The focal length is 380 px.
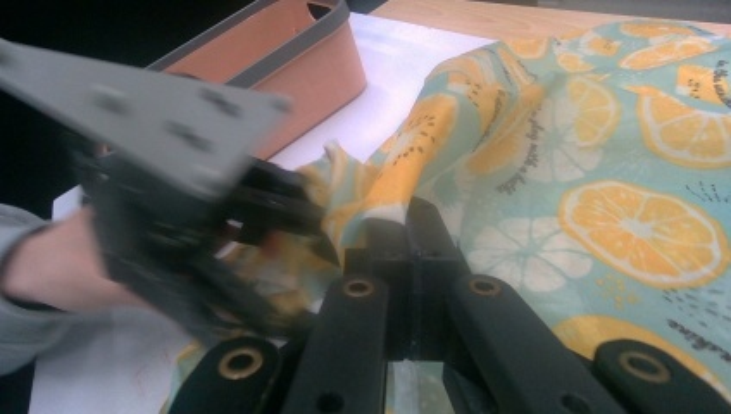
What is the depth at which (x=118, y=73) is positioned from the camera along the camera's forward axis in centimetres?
11.6

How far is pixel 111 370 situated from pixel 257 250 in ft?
0.516

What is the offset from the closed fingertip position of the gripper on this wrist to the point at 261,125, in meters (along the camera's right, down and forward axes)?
(-0.047, -0.037, 0.027)

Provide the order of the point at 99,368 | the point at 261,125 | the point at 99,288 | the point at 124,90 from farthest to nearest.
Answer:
the point at 99,368
the point at 99,288
the point at 261,125
the point at 124,90

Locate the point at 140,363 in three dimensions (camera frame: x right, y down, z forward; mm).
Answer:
(-158, 111, 263)

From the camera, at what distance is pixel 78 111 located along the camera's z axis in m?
0.104

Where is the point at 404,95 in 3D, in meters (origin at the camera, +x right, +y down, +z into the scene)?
(0.038, -0.108, 0.366)

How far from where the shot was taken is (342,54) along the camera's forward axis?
1.168 feet

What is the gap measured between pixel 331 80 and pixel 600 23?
26.5 cm

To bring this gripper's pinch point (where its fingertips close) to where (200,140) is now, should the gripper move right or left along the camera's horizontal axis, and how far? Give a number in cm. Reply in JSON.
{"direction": "left", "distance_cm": 6.2}

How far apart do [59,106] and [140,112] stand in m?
0.019

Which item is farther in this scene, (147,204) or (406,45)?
(406,45)

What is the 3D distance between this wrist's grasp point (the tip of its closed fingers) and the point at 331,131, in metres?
0.271

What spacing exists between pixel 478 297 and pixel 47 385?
0.354 m

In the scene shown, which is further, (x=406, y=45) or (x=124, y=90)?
(x=406, y=45)

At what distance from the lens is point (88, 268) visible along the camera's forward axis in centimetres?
17.8

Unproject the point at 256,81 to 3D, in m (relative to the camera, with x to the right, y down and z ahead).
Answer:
(-0.094, -0.107, 0.322)

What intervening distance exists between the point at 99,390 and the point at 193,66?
36.5cm

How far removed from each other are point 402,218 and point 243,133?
0.069m

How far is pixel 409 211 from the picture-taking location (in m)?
0.108

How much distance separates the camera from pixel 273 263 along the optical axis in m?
0.227

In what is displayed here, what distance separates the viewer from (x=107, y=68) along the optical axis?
0.115 meters

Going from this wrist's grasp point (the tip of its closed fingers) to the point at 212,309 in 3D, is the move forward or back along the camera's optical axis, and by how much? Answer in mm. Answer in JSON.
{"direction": "forward", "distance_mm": 37}

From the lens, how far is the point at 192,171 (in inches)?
4.54

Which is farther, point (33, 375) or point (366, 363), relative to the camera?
point (33, 375)

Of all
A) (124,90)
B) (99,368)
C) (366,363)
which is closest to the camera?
(366,363)

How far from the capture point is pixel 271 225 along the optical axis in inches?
7.80
